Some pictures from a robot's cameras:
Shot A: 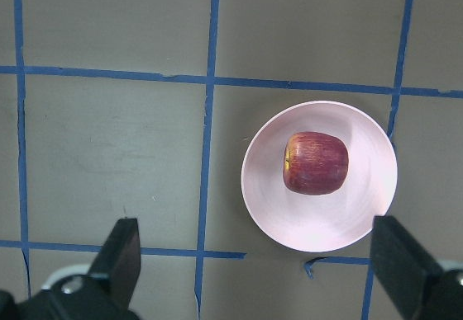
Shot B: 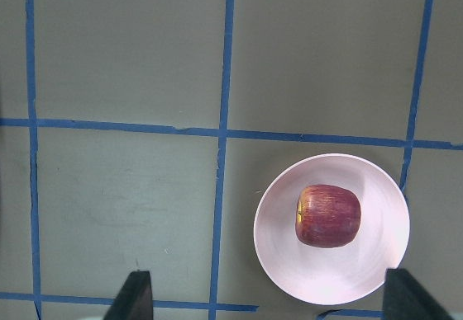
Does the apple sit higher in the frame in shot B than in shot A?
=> No.
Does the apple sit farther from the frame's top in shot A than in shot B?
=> No.
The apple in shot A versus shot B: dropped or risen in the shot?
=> Risen.
